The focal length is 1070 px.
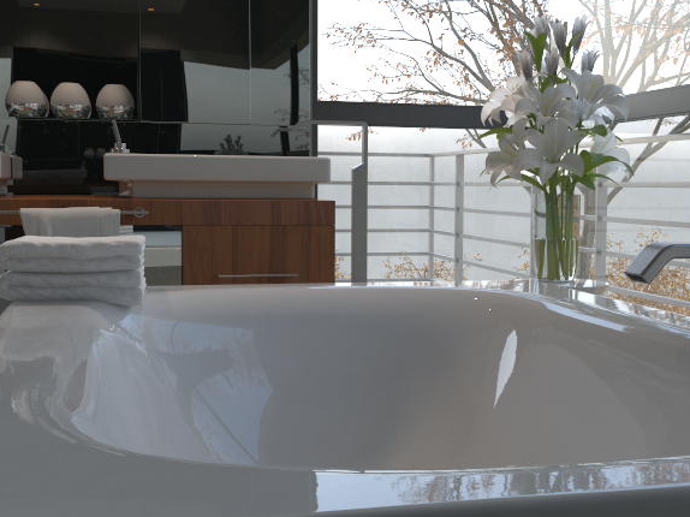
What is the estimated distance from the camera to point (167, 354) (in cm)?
243

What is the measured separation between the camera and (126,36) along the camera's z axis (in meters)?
4.14

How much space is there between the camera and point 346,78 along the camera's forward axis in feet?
21.5

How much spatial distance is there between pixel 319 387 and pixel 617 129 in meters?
3.66

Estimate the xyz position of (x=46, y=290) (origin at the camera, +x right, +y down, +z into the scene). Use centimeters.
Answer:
(-64, 7, 235)

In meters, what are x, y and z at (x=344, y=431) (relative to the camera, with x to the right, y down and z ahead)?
(0.00, 0.41, 2.55)

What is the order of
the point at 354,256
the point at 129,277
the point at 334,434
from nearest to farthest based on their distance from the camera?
the point at 129,277, the point at 334,434, the point at 354,256

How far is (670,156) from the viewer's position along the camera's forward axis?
5.21 m

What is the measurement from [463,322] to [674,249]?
0.80 meters

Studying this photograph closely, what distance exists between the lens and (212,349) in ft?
8.25

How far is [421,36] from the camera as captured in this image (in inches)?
265

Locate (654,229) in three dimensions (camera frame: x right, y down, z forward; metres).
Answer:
(1.57, -0.15, 5.29)

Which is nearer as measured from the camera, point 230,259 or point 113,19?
point 230,259

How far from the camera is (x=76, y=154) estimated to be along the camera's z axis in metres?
3.92

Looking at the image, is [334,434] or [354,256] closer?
[334,434]

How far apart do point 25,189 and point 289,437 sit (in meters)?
1.82

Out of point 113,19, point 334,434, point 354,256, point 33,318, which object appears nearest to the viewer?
point 33,318

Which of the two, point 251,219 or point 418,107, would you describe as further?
point 418,107

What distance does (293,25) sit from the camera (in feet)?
13.3

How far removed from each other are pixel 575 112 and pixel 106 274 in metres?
1.40

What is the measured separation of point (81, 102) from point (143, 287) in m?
1.69

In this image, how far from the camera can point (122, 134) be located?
3.95 meters

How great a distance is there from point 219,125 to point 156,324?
170cm
